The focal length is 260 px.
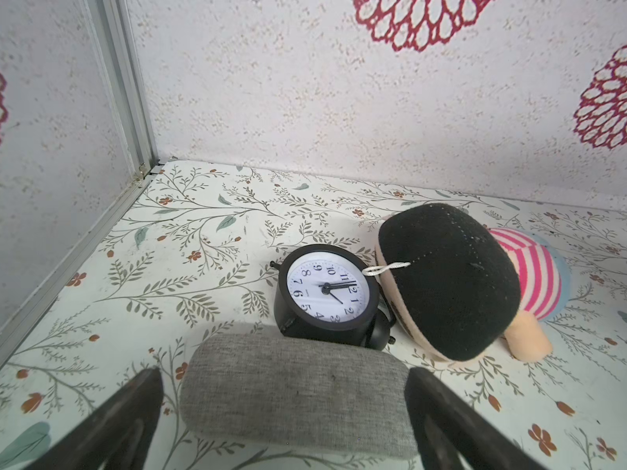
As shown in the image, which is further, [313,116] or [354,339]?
[313,116]

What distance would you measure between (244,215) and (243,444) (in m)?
0.23

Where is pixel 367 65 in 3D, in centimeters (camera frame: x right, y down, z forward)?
(7.7, -23.5, 39.4)

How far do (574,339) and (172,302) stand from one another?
372mm

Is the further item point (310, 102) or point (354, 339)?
point (310, 102)

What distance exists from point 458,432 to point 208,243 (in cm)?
26.8

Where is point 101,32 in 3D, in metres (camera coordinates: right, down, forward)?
(-0.257, -0.231, 0.294)

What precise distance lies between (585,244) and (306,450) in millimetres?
434

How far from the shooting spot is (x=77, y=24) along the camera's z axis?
0.26 m

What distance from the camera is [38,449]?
14.5cm

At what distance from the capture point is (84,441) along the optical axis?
5.8cm

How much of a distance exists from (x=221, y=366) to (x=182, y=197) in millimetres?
249

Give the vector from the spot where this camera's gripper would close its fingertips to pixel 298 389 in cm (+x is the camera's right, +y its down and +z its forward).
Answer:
(-0.2, 4.1, 7.1)

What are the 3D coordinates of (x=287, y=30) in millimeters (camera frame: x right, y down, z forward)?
(-39, -274, 370)

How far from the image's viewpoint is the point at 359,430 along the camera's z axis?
0.16m

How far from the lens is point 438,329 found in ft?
0.65

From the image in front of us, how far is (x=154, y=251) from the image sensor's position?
268 mm

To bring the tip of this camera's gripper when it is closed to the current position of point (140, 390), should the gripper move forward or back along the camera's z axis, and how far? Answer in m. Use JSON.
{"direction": "back", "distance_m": 0.018}

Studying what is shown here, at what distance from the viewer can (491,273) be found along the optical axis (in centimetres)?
19.1

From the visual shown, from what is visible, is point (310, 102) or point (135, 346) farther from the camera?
point (310, 102)

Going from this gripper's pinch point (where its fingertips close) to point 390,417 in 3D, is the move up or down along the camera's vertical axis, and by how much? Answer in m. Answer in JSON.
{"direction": "down", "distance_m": 0.056}

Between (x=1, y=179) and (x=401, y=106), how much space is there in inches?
19.29

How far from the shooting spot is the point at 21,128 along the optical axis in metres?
0.22

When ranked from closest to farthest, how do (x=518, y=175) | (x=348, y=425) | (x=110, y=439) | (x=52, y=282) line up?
(x=110, y=439) → (x=348, y=425) → (x=52, y=282) → (x=518, y=175)

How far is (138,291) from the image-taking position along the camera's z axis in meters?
0.23

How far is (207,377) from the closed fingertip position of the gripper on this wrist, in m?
0.09

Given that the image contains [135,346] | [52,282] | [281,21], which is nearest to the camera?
[135,346]
